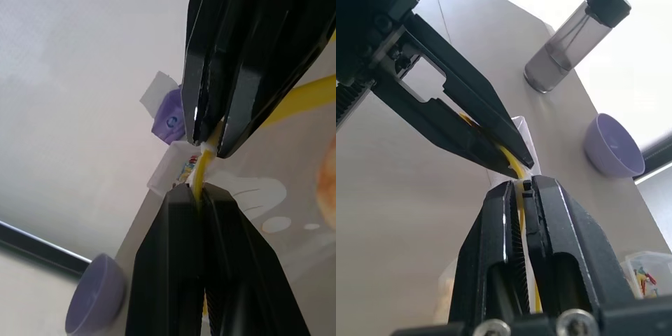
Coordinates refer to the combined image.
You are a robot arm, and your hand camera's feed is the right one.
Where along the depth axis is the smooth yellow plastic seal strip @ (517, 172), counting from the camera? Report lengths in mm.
121
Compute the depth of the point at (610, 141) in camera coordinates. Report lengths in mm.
576
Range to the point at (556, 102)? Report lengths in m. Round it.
0.57
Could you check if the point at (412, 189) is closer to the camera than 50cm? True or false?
true
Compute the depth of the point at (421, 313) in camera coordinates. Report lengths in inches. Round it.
8
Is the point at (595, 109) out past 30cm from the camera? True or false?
true
